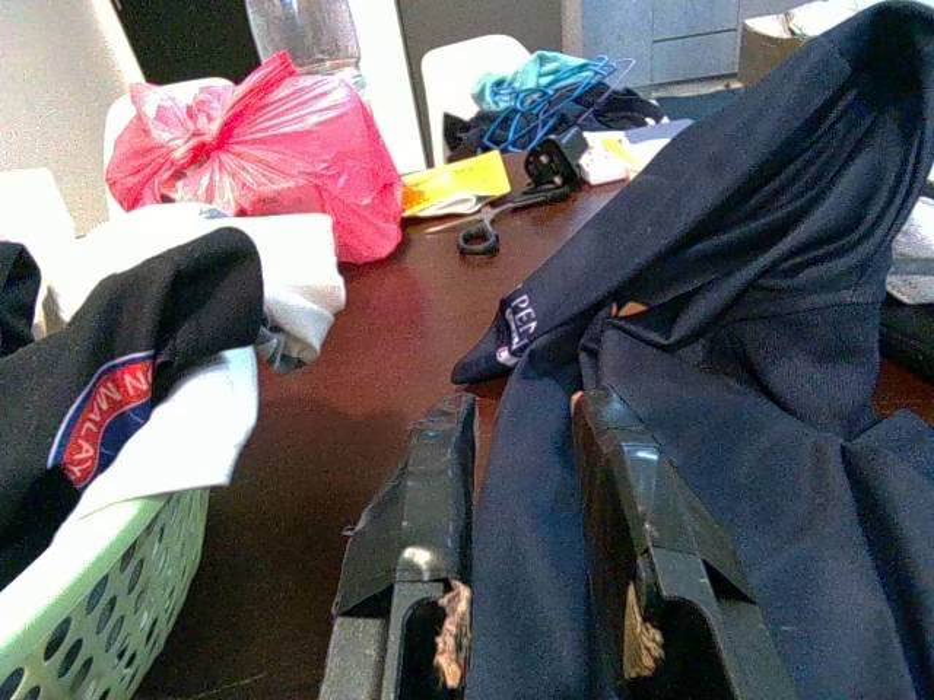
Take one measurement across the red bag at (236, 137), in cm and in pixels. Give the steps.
Physical size ≈ 18.8 cm
Edge pixels: (136, 114), (397, 176)
Size in the image = √((397 − 136)² + (176 − 114)²) = 268 px
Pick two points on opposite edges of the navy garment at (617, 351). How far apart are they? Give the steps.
Physical size ≈ 16.3 cm
Edge pixels: (472, 351), (877, 351)
Size in the image = 877 − 472 = 405 px
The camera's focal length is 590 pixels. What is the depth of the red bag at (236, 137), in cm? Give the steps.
Distance = focal length × physical size ÷ size in the image = 590 × 18.8 ÷ 268 = 41.4 cm
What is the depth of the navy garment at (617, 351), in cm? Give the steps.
Distance = focal length × physical size ÷ size in the image = 590 × 16.3 ÷ 405 = 23.7 cm
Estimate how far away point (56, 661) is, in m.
0.11
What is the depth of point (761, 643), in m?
0.06
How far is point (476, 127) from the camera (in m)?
1.07
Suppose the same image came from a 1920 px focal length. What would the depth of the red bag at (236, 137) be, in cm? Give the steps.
Distance = focal length × physical size ÷ size in the image = 1920 × 18.8 ÷ 268 = 134.7 cm
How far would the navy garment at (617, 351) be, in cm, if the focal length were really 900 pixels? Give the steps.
Distance = focal length × physical size ÷ size in the image = 900 × 16.3 ÷ 405 = 36.2 cm
